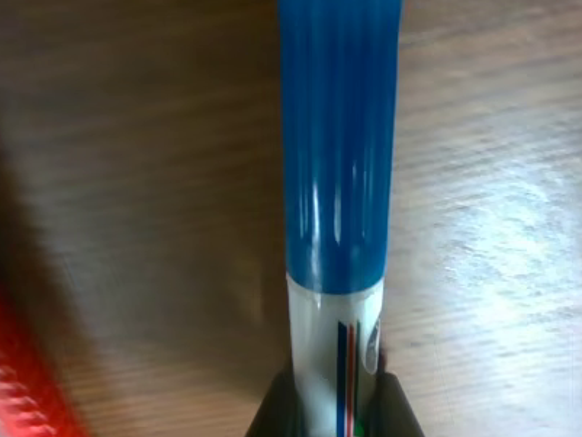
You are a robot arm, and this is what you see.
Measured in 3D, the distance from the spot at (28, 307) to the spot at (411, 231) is 6.9cm.
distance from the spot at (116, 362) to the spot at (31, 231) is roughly 3.1cm
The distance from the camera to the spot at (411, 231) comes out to 7.8cm.
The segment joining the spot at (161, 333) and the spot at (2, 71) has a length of 5.0cm.
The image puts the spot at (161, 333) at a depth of 9.1cm.
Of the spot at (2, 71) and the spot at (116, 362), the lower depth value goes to the spot at (2, 71).
